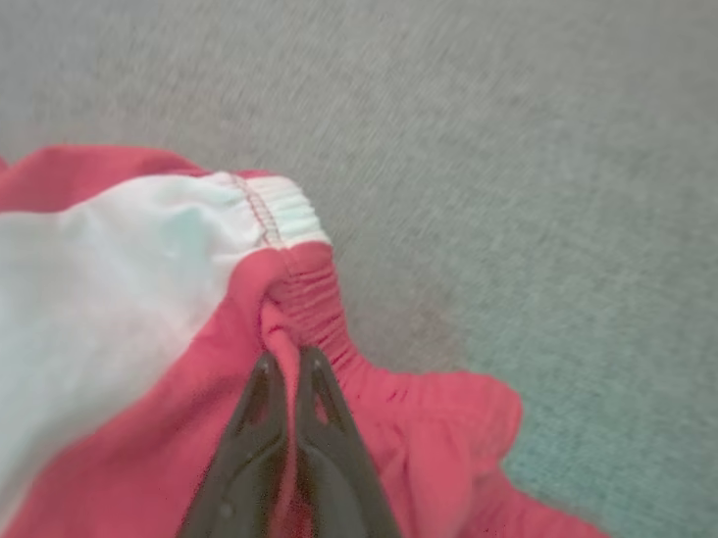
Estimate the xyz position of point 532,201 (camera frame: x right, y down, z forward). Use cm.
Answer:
(4.7, -1.8, 14.4)

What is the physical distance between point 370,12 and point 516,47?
0.05 metres

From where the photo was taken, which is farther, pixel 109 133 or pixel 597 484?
pixel 109 133

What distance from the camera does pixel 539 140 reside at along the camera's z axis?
152mm

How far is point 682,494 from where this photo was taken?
0.393ft

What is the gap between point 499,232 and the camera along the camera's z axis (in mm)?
140

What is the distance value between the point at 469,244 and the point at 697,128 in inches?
3.04

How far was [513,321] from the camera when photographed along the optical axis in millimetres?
132

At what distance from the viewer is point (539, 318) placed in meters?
0.13

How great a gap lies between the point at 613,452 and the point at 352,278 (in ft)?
0.25

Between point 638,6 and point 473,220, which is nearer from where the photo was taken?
point 473,220

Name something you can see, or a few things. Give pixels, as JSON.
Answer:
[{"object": "garment", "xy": [49, 343]}]

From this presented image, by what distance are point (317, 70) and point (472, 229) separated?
0.07m

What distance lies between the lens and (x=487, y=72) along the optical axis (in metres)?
0.16

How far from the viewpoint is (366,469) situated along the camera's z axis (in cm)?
6.9

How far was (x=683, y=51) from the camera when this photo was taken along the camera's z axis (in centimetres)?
16.9

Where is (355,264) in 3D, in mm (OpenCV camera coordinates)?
(-1, -1, 135)

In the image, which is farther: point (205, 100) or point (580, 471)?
point (205, 100)
